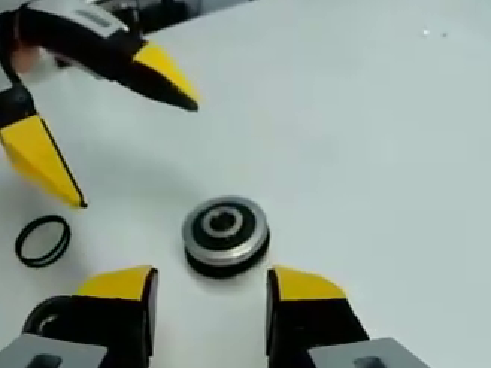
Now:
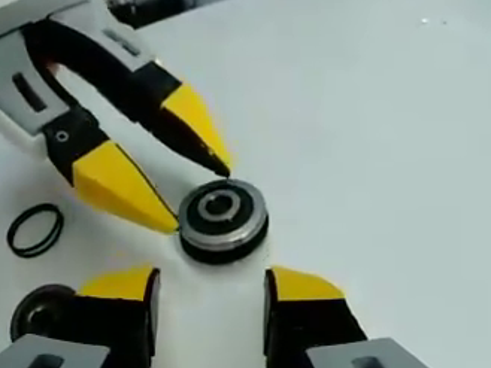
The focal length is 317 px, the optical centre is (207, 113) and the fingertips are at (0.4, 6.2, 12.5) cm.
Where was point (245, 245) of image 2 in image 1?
[247, 260]
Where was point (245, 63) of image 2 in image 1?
[248, 74]
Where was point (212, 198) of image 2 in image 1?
[216, 215]
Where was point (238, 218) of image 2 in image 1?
[240, 234]
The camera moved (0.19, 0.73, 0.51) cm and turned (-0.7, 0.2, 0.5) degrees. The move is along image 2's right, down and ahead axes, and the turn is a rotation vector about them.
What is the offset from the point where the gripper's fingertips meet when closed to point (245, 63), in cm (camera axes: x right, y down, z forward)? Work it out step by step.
Same point in image 1: (248, 74)
Lens distortion: small
Without the rotation = (248, 74) rotated by (0.7, -0.2, -0.5) degrees = (247, 70)
Shift in y = 70 - 63 = 7 px, too small to triangulate
Depth ~ 33.6 cm
Right of the camera = (x - centre x) * depth / focal length = (245 - 207) * 33.6 / 317 = 4.0 cm
Down from the camera = (y - centre y) * depth / focal length = (63 - 113) * 33.6 / 317 = -5.3 cm
Offset = (right, down, depth) - fingertips = (4.0, -5.3, 33.6) - (0.4, 6.2, 12.5) = (3.6, -11.5, 21.1) cm
Would closing now pinch that exact spot? no
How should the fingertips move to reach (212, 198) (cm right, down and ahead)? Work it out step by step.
Same point in image 1: (216, 215)
Lens distortion: small
Without the rotation = (216, 215) rotated by (0.7, -0.2, -0.5) degrees = (216, 211)
Shift in y = 211 - 198 = 13 px
Pixels from centre = 211 - 113 = 98 px
Depth = (focal length * move down - pixels from centre * move ahead) / shift = (317 * 0.73 - 98 * 0.51) / 13 = (231.41 - 49.98) / 13 = 181.43 / 13 = 14.0 cm
Right of the camera = (x - centre x) * depth / focal length = (212 - 207) * 14.0 / 317 = 0.2 cm
Down from the camera = (y - centre y) * depth / focal length = (198 - 113) * 14.0 / 317 = 3.8 cm
Offset = (right, down, depth) - fingertips = (0.2, 3.8, 14.0) - (0.4, 6.2, 12.5) = (-0.2, -2.4, 1.5) cm
Would closing now pinch that exact spot? no
